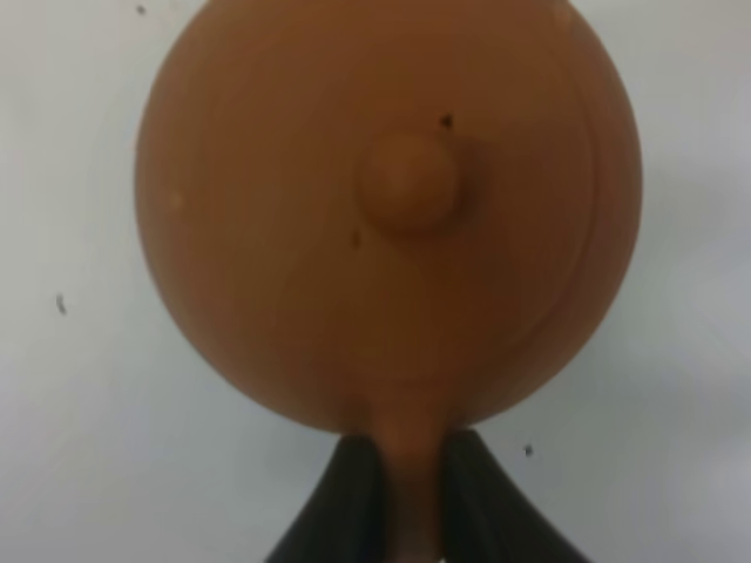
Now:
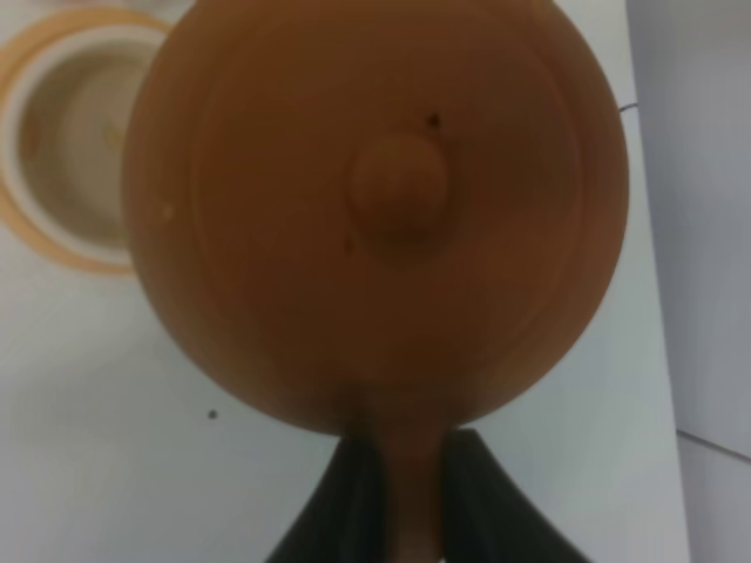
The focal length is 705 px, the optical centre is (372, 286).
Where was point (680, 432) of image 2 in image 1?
out of view
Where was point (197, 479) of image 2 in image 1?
hidden
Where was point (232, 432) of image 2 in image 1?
[534, 481]
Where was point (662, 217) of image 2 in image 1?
out of view
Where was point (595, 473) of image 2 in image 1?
out of view
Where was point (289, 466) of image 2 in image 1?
[589, 523]
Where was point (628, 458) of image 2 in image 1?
out of view
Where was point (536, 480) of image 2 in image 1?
out of view
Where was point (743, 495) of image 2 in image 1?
out of view
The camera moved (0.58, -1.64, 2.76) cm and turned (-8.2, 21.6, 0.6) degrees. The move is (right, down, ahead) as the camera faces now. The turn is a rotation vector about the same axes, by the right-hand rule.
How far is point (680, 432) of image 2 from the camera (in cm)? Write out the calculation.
Same point in image 1: out of view, so can't triangulate
Depth by eye: about 35.5 cm
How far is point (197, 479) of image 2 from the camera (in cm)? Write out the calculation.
Same point in image 1: hidden, so can't triangulate
Depth by eye: about 22.8 cm
